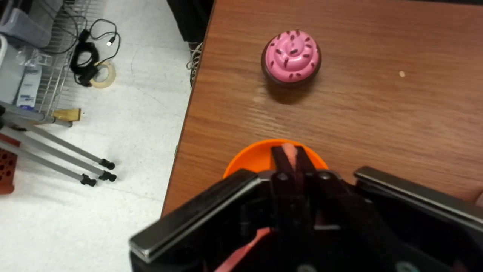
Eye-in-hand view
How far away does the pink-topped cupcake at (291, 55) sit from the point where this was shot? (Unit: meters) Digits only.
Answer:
0.215
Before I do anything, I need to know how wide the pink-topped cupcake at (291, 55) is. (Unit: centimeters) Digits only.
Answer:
4.8
